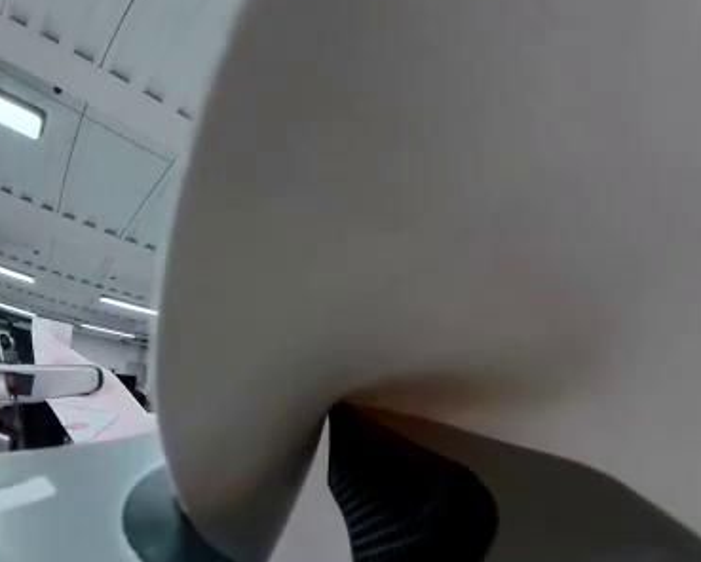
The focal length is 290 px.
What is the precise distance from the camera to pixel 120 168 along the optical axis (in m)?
1.699

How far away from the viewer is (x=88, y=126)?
4.275ft

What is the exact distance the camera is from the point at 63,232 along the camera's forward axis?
6.971 ft

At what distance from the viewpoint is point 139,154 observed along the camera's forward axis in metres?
1.633

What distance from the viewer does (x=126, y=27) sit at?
86.1 cm

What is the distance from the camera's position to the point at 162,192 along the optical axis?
2.016 meters

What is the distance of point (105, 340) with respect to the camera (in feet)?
17.822

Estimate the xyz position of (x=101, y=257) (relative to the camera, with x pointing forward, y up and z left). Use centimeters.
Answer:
(282.6, 26.5, 312.1)

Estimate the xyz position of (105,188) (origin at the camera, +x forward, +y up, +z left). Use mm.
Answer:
(1854, 774, 2077)

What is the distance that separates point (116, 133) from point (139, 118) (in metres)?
0.421

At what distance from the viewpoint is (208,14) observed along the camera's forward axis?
0.938m

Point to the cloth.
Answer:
(506, 131)
